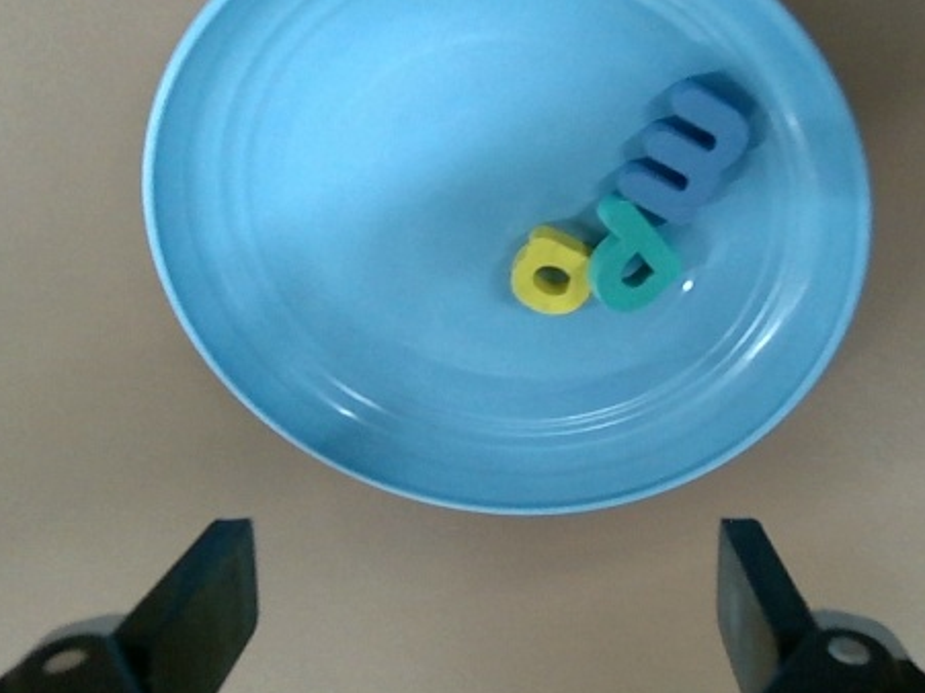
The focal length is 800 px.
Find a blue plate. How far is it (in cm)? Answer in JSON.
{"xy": [329, 146], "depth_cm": 22.7}
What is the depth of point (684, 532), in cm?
30.8
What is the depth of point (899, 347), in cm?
26.1
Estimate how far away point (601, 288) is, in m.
0.23
